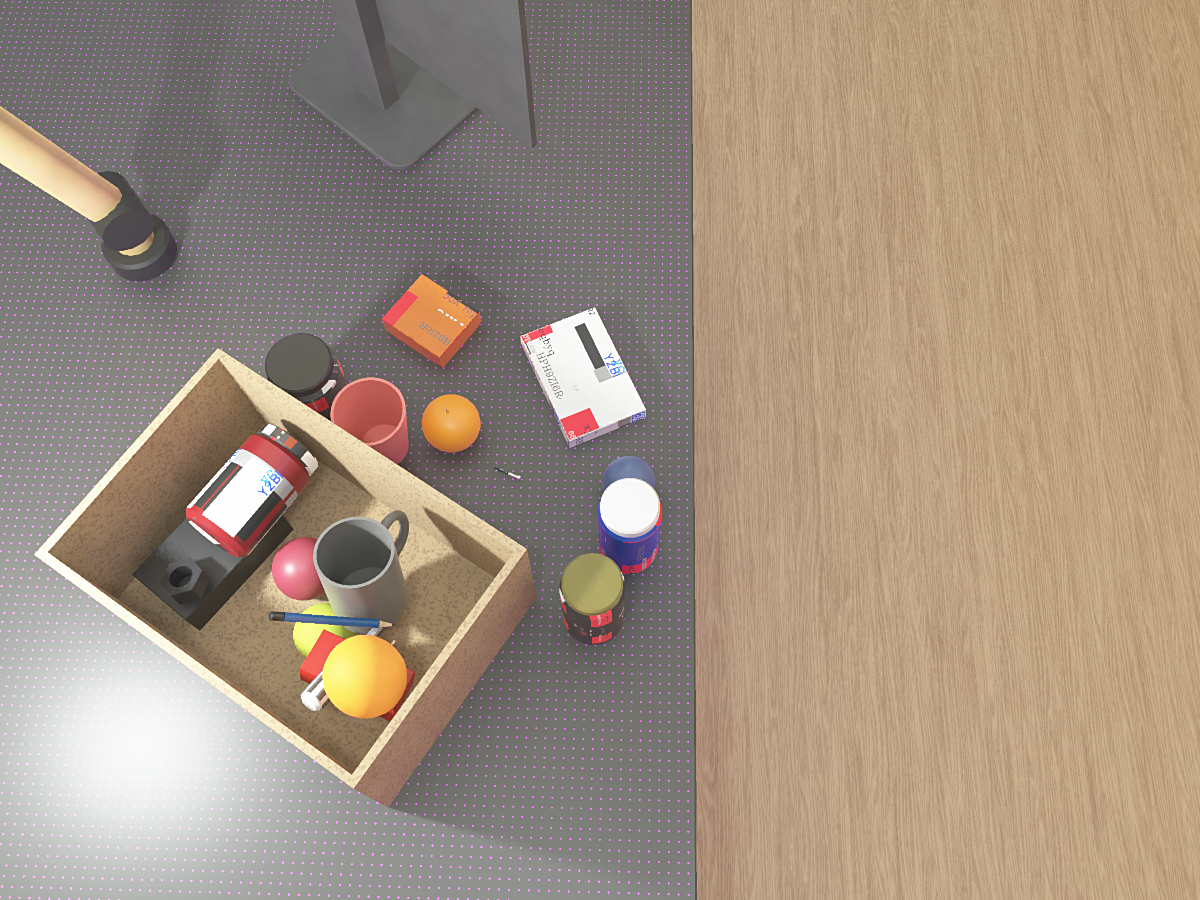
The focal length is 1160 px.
Which is at a greater distance from the camera, the jar at (629, 524) or the box at (432, 321)?
1: the jar 2: the box
2
Of the mug at (359, 563) and the spot at pixel (312, 218), which is a longer way from the camera?
1: the mug at (359, 563) 2: the spot at pixel (312, 218)
2
What's the camera depth reading for the nut at (178, 575)?
1: 119 centimetres 2: 192 centimetres
1
At what distance from the camera does the spot at pixel (151, 258) appear?
1: 136 centimetres 2: 289 centimetres 3: 199 centimetres
1
